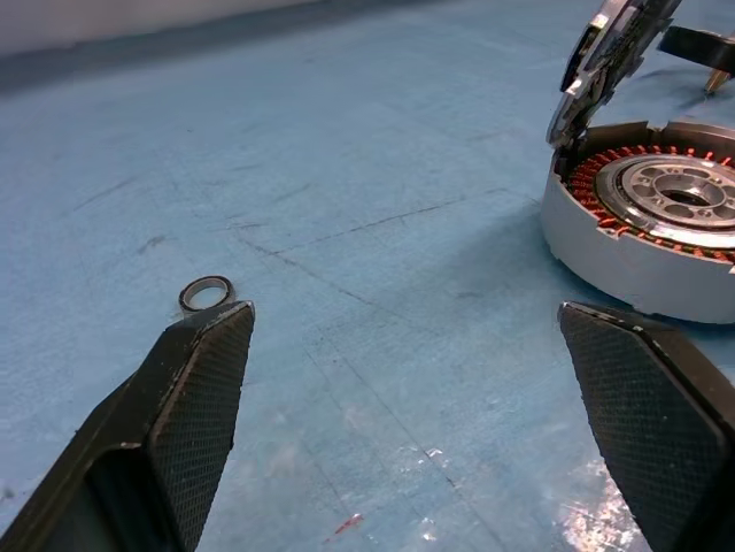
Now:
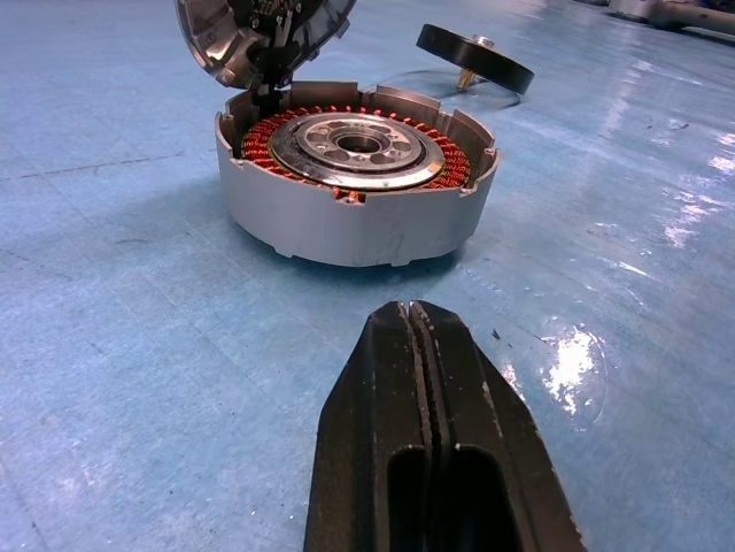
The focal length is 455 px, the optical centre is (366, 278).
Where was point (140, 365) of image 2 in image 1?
[530, 421]
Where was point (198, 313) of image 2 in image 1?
[555, 372]
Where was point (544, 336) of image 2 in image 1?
out of view
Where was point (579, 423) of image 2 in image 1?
out of view
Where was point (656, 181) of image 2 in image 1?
out of view
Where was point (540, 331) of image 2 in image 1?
out of view
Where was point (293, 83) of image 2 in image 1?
[588, 129]
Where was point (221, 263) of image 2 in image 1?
[552, 319]
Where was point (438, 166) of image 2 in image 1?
out of view
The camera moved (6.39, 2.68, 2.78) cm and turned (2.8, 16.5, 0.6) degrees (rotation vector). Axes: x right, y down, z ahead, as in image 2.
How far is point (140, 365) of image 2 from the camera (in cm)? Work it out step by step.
Match in image 1: (530, 421)
Lens distortion: small
With the camera's turn undone = (530, 421) rotated by (-2.8, -16.5, -0.6) degrees = (395, 436)
Disparity in x = 395 − 140 = 255 px
Pixels from centre = 395 − 366 = 29 px
Depth = (focal length × move right − pixels from centre × move ahead) / disparity = (455 × 6.39 − 29 × 2.78) / 255 = (2907.45 − 80.62) / 255 = 2826.83 / 255 = 11.1 cm
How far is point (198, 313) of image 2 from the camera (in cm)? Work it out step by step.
Match in image 1: (555, 372)
Lens distortion: small
With the camera's turn undone = (555, 372) rotated by (-2.8, -16.5, -0.6) degrees = (416, 387)
Disparity in x = 416 − 198 = 218 px
Pixels from centre = 416 − 366 = 50 px
Depth = (focal length × move right − pixels from centre × move ahead) / disparity = (455 × 6.39 − 50 × 2.78) / 218 = (2907.45 − 139) / 218 = 2768.45 / 218 = 12.7 cm
